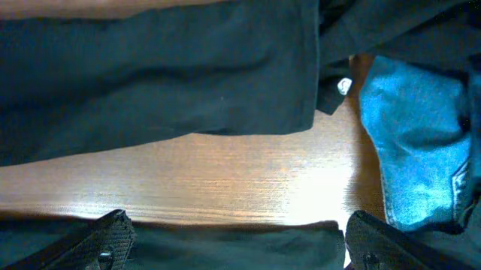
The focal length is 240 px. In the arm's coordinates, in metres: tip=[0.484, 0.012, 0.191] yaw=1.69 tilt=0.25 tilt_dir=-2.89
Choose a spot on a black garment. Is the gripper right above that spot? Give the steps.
Black garment: pixel (222, 68)
Spot straight below the gripper: (244, 135)
Offset right in the picture ≈ -0.022 m
Offset up in the picture ≈ 0.071 m
Picture right, in the arm's axes = (cos(yaw), sin(yaw)) = (cos(1.69), sin(1.69)) = (-0.119, 0.993)
Picture up, in the arm's axes = (-sin(yaw), cos(yaw)) = (-0.993, -0.119)
Move = offset right × picture right + offset up × picture up = -0.022 × (-0.119, 0.993) + 0.071 × (-0.993, -0.119) = (-0.068, -0.030) m
Goal = tip + move = (0.484, 0.012) + (-0.068, -0.030) = (0.416, -0.018) m
Distance to move = √((-0.068)² + (-0.030)²) = 0.074 m
Lined up (within 0.02 m)? 0.074 ≥ 0.02, so no
